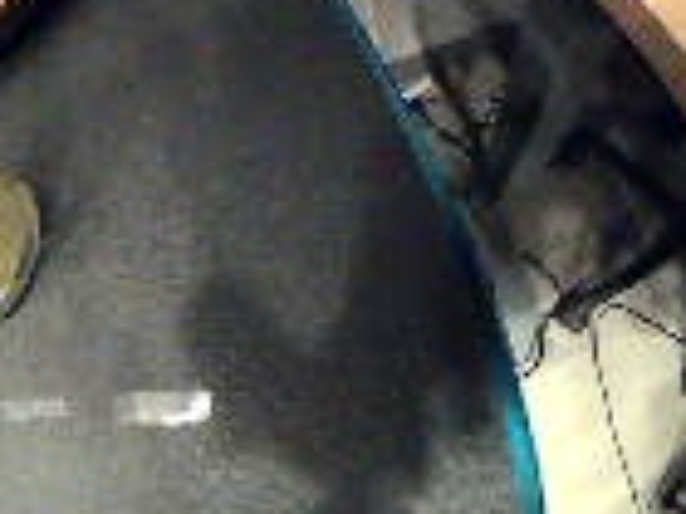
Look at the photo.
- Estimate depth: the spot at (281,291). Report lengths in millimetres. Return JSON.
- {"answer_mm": 113}
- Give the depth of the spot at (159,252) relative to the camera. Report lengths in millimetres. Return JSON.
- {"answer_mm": 124}
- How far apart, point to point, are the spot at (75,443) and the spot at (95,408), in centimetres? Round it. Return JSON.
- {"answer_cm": 2}
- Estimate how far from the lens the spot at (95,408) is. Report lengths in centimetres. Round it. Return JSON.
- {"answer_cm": 11}
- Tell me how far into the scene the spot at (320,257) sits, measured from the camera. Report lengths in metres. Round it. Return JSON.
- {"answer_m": 0.11}
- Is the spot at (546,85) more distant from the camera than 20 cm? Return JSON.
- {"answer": true}
